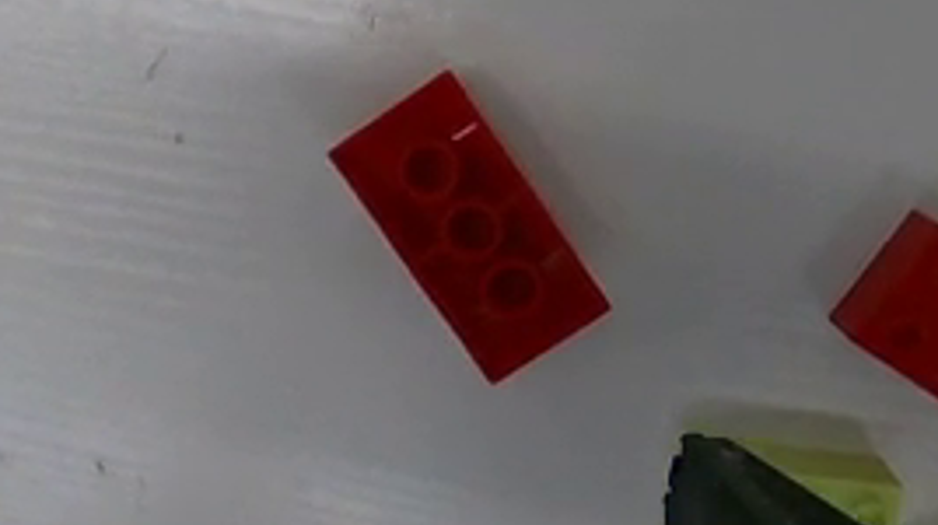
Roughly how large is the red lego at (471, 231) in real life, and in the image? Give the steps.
Actual size ≈ 6.3 cm
Edges: (388, 110), (551, 346)
Apparent size = sqrt((551 - 388)^2 + (346 - 110)^2) = 287 px
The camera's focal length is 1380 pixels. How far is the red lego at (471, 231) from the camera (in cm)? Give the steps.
Depth = focal length * actual size / apparent size = 1380 * 6.3 / 287 = 30.3 cm
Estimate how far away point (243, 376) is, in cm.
33.1
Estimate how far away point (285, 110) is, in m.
0.314
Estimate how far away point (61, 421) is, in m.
0.338
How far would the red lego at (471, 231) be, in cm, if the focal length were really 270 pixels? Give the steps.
Depth = focal length * actual size / apparent size = 270 * 6.3 / 287 = 5.9 cm
